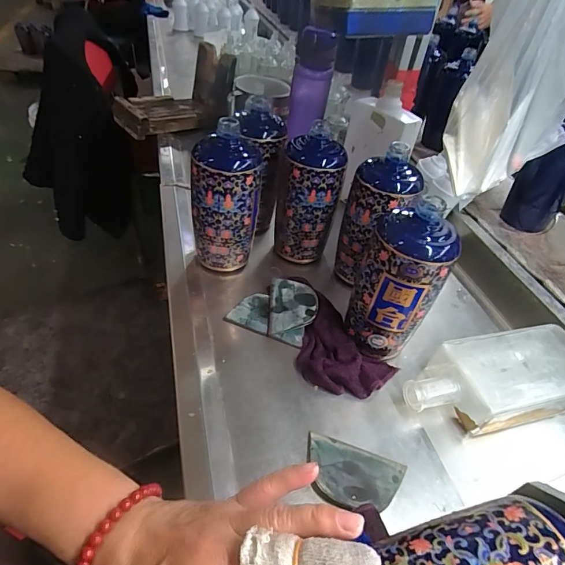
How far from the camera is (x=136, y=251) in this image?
1637mm

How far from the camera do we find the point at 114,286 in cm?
130.0

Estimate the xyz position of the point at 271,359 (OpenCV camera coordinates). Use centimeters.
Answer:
(-1.3, 8.6, 43.6)

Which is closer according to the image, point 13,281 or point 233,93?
point 233,93

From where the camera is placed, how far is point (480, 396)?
38.4 centimetres

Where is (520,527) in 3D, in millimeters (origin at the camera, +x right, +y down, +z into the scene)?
(128, 132, 208)

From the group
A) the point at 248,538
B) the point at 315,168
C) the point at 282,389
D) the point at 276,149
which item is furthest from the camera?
the point at 276,149

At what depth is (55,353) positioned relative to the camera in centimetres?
111.4

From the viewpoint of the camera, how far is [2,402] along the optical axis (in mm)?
299

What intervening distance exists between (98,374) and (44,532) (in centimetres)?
90.9

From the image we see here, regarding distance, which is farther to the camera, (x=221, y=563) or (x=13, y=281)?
(x=13, y=281)

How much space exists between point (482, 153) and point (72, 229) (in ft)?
4.100

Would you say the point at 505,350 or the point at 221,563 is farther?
the point at 505,350

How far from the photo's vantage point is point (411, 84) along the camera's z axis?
638mm

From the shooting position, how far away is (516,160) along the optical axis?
1.700ft

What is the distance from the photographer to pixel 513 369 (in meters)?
0.409

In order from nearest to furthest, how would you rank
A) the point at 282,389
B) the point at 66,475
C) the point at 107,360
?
the point at 66,475 → the point at 282,389 → the point at 107,360

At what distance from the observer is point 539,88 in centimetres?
43.3

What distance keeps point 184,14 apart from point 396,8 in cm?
125.8

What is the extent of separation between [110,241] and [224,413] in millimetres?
1425

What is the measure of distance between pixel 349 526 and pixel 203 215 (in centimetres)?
36.1

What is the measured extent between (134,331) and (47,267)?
616 mm

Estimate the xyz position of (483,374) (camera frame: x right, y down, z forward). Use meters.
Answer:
(0.209, 0.096, 0.401)
